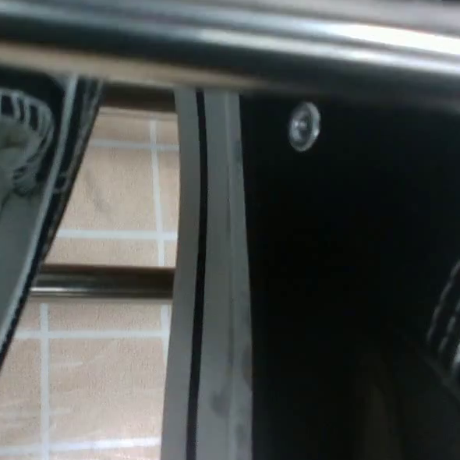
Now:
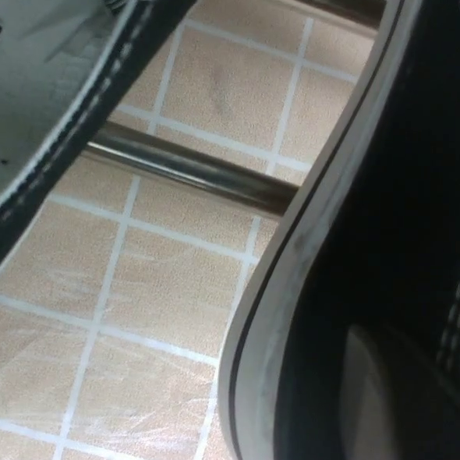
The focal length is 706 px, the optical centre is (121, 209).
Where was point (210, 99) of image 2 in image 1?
[89, 199]
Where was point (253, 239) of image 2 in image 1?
[166, 313]
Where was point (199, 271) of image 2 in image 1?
[126, 361]
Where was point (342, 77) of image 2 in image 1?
hidden
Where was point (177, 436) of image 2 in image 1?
out of view
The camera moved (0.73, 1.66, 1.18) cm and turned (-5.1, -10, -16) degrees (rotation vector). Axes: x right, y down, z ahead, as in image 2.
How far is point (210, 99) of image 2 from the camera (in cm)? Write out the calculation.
Match in image 1: (89, 199)
Lens distortion: small
Corrected for the turn = (89, 199) rotated by (5.1, 10, 16) degrees = (224, 145)
Disparity in y = 145 − 99 = 46 px
Pixels from centre = 145 − 209 = -64 px
Depth = (focal length × move down − pixels from centre × move ahead) ÷ disparity = (706 × 1.66 − (-64) × 1.18) ÷ 46 = (1171.96 − (-75.52)) ÷ 46 = 1247.48 ÷ 46 = 27.1 cm
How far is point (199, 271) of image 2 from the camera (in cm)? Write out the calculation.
Match in image 1: (126, 361)
Lens distortion: small
Corrected for the turn = (126, 361) rotated by (5.1, 10, 16) degrees = (214, 311)
Disparity in y = 311 − 271 = 40 px
Pixels from centre = 311 − 209 = 102 px
Depth = (focal length × move down − pixels from centre × move ahead) ÷ disparity = (706 × 1.66 − 102 × 1.18) ÷ 40 = (1171.96 − 120.36) ÷ 40 = 1051.6 ÷ 40 = 26.3 cm
